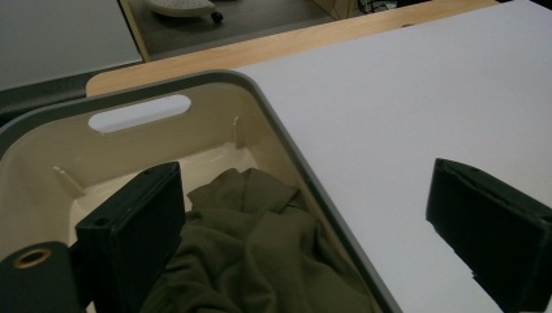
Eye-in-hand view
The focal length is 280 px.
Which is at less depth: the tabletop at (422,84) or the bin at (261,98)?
the bin
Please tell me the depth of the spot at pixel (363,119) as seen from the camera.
0.341 metres
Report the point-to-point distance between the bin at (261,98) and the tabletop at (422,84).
0.272 metres
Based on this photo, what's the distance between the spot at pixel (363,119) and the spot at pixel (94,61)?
1.376 metres
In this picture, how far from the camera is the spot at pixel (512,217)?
0.065 metres
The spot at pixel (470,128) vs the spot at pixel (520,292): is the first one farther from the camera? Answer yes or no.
yes
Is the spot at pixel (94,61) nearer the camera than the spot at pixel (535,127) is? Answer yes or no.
no
